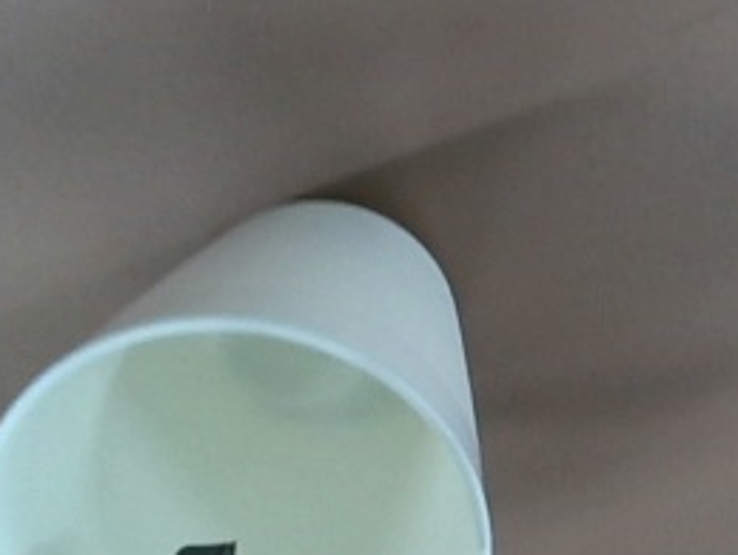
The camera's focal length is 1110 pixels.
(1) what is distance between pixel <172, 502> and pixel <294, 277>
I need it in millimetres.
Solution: 63 mm
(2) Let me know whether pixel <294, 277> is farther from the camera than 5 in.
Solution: yes
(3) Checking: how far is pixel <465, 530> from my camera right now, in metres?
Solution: 0.177 m
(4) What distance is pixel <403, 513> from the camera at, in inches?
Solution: 8.3 in
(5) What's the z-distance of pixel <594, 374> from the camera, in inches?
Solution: 9.5 in
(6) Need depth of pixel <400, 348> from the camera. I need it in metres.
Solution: 0.168 m
